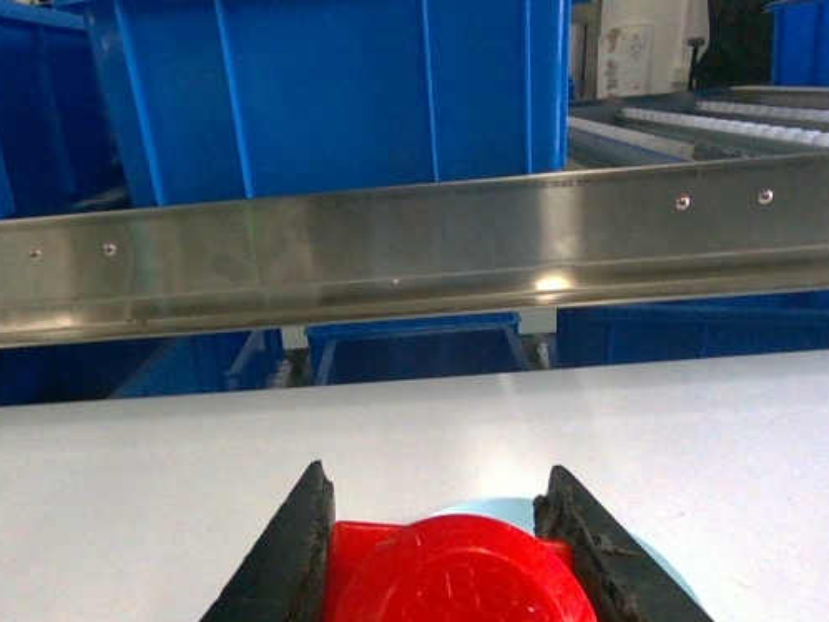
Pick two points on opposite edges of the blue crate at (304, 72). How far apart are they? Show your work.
Actual size ≈ 30.7 cm
Opposite edges: (107, 94), (566, 44)
Size in pixels = √((566 − 107)² + (94 − 44)²) = 462 px
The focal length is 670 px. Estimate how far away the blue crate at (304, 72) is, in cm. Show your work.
Distance from the camera = focal length × actual size / size in pixels = 670 × 30.7 / 462 = 44.5 cm
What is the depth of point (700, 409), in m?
0.502
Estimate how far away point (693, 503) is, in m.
0.422
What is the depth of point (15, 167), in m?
0.508
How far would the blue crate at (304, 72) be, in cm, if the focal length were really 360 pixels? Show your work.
Distance from the camera = focal length × actual size / size in pixels = 360 × 30.7 / 462 = 23.9 cm
